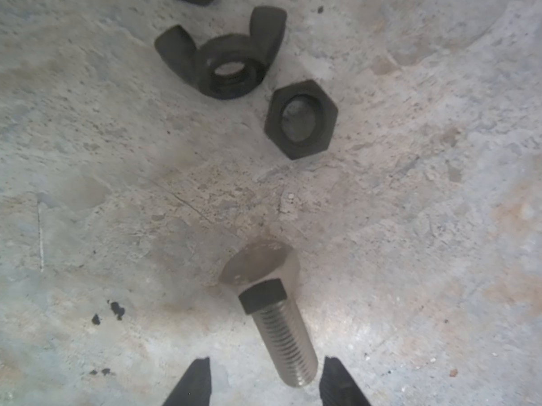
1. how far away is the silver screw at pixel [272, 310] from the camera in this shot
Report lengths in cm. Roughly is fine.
Around 10 centimetres
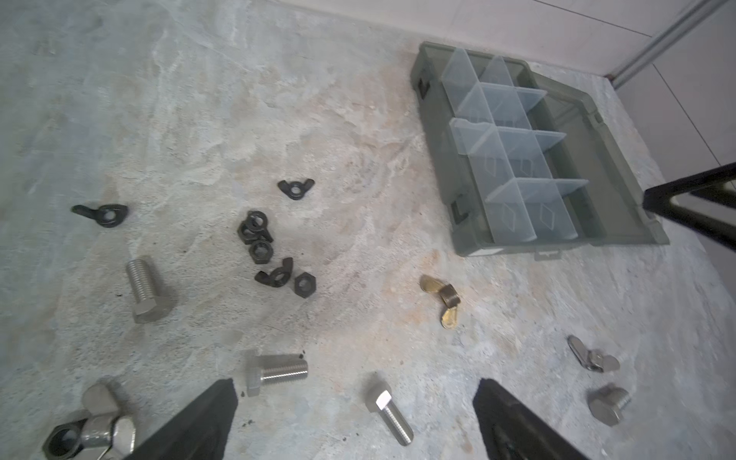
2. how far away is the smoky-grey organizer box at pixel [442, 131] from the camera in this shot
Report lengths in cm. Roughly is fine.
Around 33 centimetres
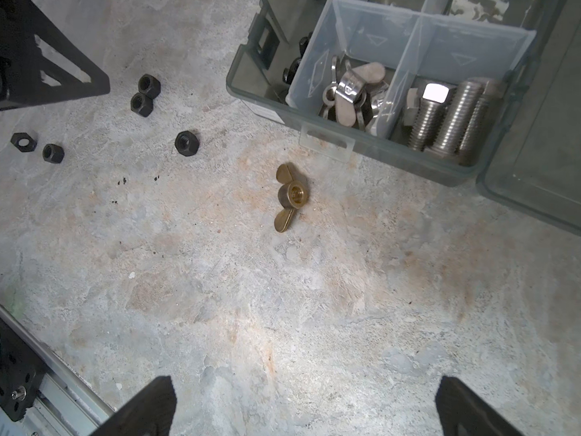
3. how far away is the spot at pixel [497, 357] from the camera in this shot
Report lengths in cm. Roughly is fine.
Around 18 centimetres
